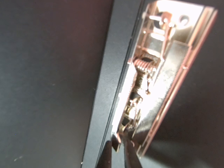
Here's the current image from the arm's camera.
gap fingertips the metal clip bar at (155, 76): 2.4 inches.
